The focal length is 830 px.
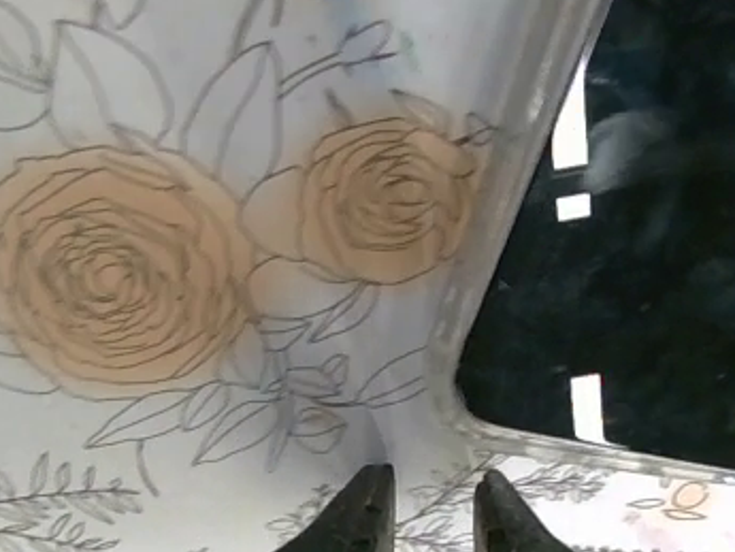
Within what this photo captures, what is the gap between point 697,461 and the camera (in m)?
0.139

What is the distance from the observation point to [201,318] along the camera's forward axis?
131 mm

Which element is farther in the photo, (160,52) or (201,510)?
(201,510)

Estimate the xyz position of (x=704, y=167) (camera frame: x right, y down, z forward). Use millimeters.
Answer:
(49, -16, 119)

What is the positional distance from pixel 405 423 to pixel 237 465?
0.030m

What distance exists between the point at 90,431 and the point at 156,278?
0.030 m

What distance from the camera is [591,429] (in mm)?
135

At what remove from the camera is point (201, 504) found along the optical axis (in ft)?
0.480

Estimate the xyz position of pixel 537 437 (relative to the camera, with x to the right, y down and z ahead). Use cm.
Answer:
(2.9, 2.7, 13.6)

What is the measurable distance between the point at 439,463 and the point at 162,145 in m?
0.073

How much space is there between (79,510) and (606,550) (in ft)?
0.338

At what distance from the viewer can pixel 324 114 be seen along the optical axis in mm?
120

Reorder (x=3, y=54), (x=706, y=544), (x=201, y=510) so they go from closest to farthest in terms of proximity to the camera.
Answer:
(x=3, y=54) → (x=201, y=510) → (x=706, y=544)

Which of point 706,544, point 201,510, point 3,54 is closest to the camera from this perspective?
point 3,54

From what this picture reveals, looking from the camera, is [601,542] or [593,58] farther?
[601,542]

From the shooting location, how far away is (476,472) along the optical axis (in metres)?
0.151

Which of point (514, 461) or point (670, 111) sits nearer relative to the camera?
point (670, 111)

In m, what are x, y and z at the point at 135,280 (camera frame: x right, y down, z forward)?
(-0.034, 0.001, 0.127)

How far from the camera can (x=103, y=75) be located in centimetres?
11.4

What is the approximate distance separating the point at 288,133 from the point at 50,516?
79 mm

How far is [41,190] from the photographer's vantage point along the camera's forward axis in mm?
120

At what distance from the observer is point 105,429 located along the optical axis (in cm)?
13.7
